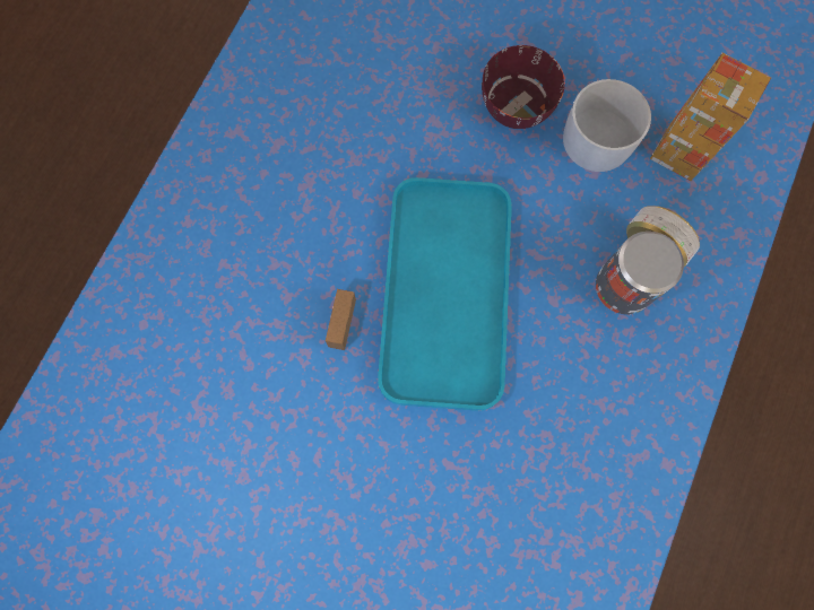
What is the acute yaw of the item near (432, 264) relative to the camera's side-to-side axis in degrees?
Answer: 86 deg
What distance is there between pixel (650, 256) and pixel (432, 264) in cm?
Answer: 27 cm
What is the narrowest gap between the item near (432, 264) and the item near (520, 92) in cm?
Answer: 8 cm
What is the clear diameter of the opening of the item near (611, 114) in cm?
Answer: 9 cm
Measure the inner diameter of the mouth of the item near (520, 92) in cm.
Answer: 10 cm
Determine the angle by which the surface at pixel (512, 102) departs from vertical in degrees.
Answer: 90 deg
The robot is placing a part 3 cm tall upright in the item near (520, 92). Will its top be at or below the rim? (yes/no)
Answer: Yes
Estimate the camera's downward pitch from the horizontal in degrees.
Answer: 76 deg
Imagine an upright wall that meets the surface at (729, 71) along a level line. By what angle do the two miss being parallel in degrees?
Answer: 90 deg
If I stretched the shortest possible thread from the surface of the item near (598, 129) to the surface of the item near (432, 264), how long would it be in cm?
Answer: 10 cm
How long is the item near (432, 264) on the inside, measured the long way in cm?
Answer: 28 cm
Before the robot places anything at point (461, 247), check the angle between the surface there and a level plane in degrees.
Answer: 0 deg
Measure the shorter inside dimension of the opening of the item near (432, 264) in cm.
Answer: 14 cm
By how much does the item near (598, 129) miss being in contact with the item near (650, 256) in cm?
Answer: 12 cm
